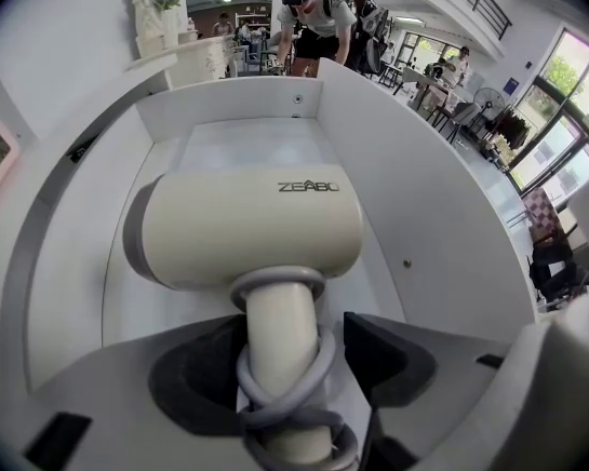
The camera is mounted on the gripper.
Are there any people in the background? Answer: Yes, there are people in the background.
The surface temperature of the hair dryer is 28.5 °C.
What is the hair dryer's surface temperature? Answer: 28.5 °C
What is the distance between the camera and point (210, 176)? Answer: Around 60 millimetres.
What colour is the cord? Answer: The cord is grey.
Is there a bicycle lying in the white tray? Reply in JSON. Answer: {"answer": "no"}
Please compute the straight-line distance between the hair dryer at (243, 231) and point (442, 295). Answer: Around 123 millimetres.
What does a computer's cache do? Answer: A cache keeps frequently used data close at hand so it can be accessed faster.
